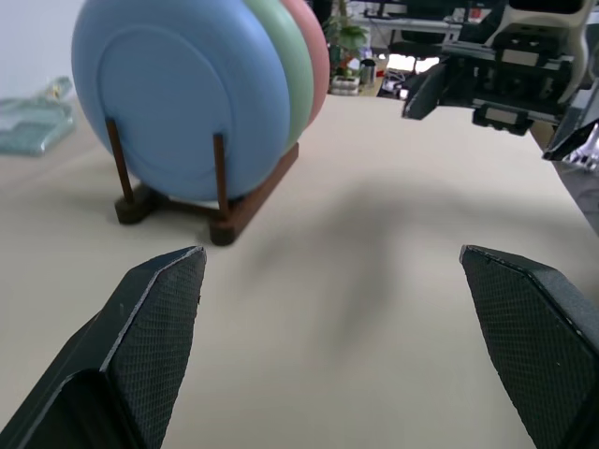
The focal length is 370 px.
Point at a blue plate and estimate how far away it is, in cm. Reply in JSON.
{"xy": [183, 97], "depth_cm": 27.5}
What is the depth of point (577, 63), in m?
0.221
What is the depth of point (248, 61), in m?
0.253
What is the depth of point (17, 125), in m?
0.494
